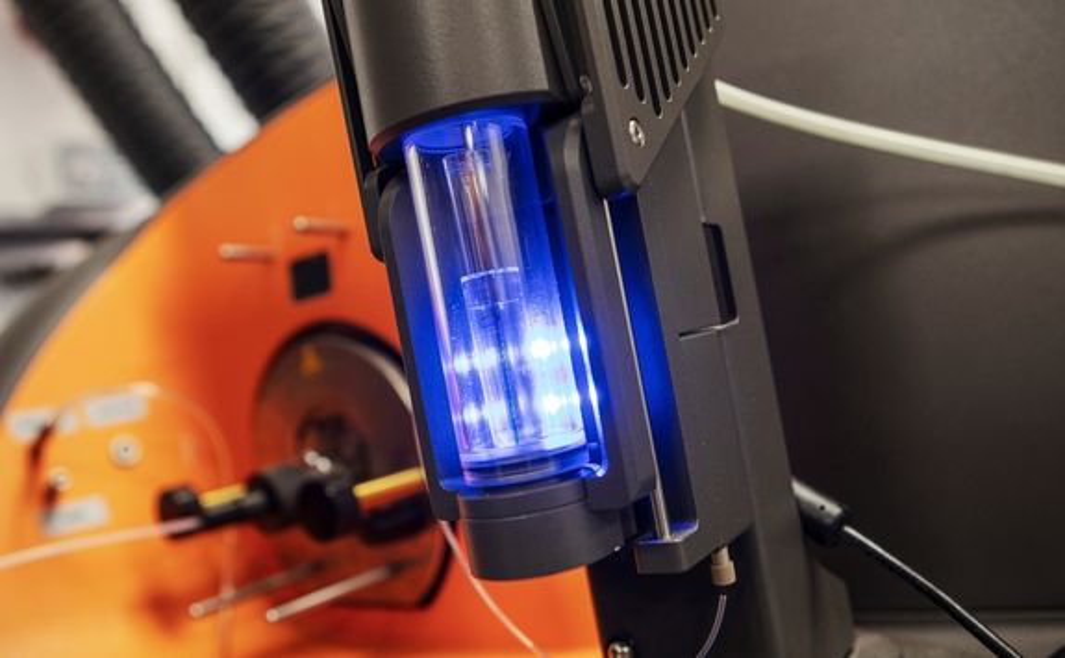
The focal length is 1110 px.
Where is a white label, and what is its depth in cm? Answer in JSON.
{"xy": [76, 516], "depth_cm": 54.0}
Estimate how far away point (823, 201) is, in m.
0.46
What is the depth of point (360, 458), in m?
0.52
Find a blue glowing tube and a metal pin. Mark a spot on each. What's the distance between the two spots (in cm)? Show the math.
Blue glowing tube: at (497, 299), depth: about 33.8 cm
Metal pin: at (334, 592), depth: about 52.4 cm
Difference in the image plane: about 15.7 cm
Depth difference = 52.4 - 33.8 = 18.6 cm
Straight-line distance = sqrt(difference in the image plane^2 + depth difference^2) = sqrt(15.7^2 + 18.6^2) = 24.3 cm
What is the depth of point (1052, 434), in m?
0.42
